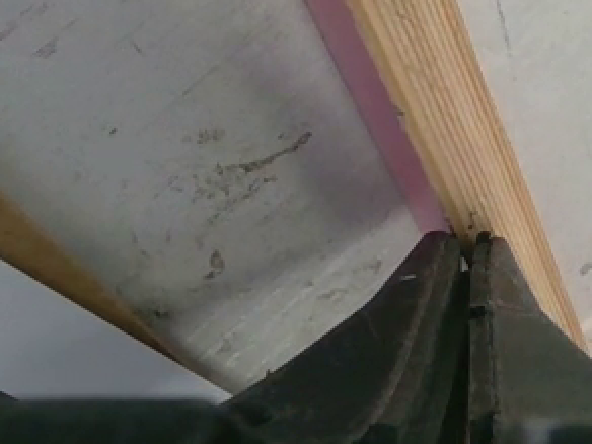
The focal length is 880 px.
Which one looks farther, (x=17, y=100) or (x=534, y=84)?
(x=534, y=84)

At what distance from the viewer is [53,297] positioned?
0.14 meters

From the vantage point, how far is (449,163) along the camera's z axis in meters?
0.14

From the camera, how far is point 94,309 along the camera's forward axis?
143mm

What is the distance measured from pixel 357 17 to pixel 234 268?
4.9cm

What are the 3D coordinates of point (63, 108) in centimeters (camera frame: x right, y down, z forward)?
(-3.1, -1.6, 13.2)

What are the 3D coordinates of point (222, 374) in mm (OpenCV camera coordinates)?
(-12, 26, 162)

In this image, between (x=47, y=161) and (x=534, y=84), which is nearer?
(x=47, y=161)

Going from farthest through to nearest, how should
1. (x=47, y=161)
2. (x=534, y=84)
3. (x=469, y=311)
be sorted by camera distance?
(x=534, y=84) > (x=47, y=161) > (x=469, y=311)

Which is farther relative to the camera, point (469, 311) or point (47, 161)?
point (47, 161)

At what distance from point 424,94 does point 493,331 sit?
5.2cm

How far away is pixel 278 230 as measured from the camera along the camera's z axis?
154 mm

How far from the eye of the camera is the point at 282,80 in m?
0.14

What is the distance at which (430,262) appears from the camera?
124 millimetres

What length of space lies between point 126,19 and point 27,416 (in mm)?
99

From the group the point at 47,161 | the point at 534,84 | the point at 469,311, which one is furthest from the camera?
the point at 534,84

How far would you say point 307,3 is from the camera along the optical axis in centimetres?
13.7

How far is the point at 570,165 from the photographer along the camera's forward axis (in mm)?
175

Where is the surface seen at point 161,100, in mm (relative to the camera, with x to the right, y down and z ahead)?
(-19, -18, 136)

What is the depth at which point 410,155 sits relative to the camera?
15.3 centimetres

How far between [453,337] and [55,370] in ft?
0.22

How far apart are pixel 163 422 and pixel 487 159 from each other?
11.8 centimetres

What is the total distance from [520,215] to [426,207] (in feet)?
0.06
